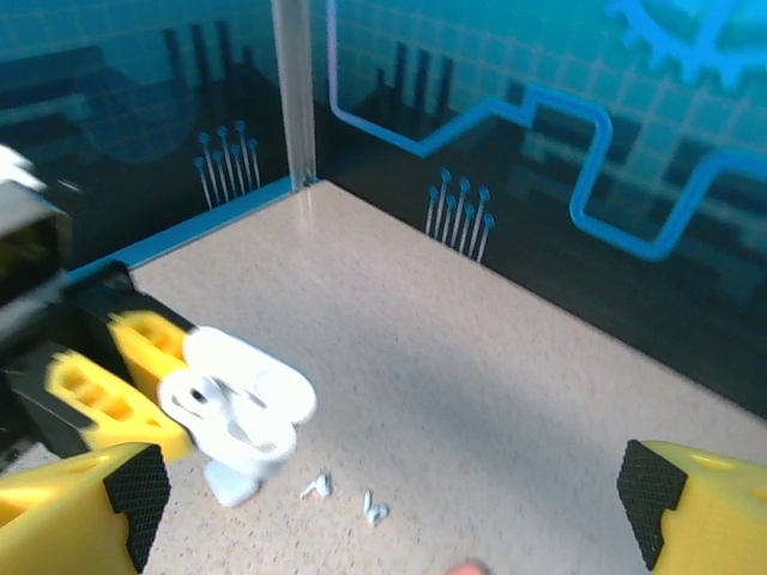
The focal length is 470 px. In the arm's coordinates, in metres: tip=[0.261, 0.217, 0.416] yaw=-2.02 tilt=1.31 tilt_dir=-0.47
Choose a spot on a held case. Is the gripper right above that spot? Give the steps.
Held case: at (240, 407)
Spot straight below the gripper: below the picture
Gap right in the picture ≈ -0.058 m
Gap up in the picture ≈ 0.070 m
Picture right, in the arm's axes = (cos(yaw), sin(yaw)) = (cos(-2.02), sin(-2.02)) = (-0.434, -0.901)
Picture up, in the arm's axes = (-sin(yaw), cos(yaw)) = (0.901, -0.434)
Move = gap right * picture right + gap up * picture up = -0.058 * (-0.434, -0.901) + 0.070 * (0.901, -0.434) = (0.088, 0.022) m
New position = tip + move = (0.261, 0.217) + (0.088, 0.022) = (0.349, 0.239) m
Distance to move = sqrt(0.088^2 + 0.022^2) = 0.091 m
Lined up (within 0.02 m)? 0.091 >= 0.02, so no
